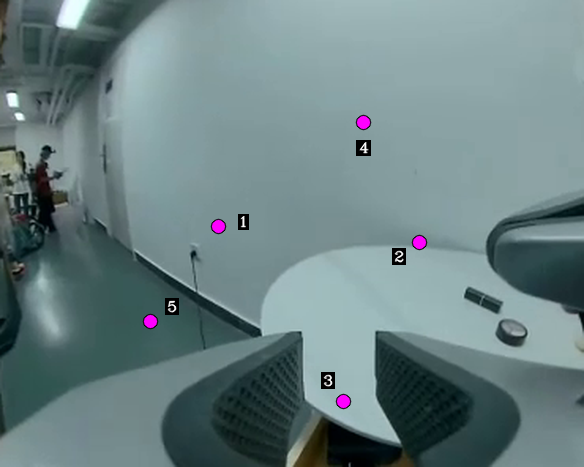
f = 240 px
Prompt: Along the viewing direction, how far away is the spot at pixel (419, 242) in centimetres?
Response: 69.3 centimetres

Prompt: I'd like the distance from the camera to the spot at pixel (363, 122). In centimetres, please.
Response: 72.4 centimetres

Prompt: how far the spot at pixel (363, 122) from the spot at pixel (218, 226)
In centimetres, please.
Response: 94.0 centimetres

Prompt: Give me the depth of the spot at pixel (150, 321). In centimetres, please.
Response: 153.8 centimetres

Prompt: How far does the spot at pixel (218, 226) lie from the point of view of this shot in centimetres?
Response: 132.8 centimetres

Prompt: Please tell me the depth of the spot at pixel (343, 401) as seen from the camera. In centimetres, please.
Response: 22.8 centimetres

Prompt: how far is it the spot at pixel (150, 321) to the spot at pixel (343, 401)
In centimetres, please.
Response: 171.0 centimetres

